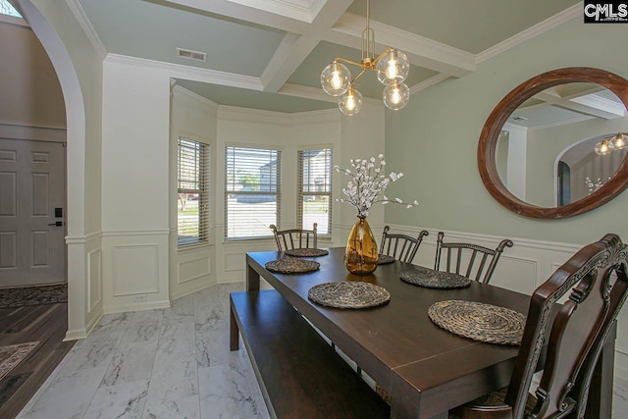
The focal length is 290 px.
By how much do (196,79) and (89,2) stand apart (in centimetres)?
123

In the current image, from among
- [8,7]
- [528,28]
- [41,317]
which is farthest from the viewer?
[8,7]

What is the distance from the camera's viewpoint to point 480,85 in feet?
10.0

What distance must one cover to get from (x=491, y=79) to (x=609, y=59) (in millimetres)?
916

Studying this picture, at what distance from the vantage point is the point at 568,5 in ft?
7.47

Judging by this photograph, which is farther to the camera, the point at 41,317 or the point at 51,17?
the point at 41,317

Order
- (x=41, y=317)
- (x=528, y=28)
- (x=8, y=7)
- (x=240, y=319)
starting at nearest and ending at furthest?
(x=240, y=319), (x=528, y=28), (x=41, y=317), (x=8, y=7)

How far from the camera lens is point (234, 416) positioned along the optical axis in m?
1.72

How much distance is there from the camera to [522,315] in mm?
1175

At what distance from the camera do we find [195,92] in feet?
12.8

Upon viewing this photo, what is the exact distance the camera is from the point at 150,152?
3307 millimetres

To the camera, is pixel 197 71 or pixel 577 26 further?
pixel 197 71

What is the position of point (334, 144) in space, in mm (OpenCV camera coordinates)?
(311, -1002, 4539)

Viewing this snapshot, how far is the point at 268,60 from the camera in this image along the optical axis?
326 cm

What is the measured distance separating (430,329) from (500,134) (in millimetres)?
2571

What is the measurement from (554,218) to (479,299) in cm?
158

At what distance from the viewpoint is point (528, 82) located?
2.59m

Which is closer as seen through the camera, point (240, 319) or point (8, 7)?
point (240, 319)

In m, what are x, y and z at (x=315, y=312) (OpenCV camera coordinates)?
(0.01, 0.45, 1.27)

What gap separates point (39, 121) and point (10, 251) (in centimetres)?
185

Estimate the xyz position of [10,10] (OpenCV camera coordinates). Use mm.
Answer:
(-3713, -2435, 3586)

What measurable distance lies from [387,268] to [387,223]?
2.35 meters

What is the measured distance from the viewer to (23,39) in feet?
12.3
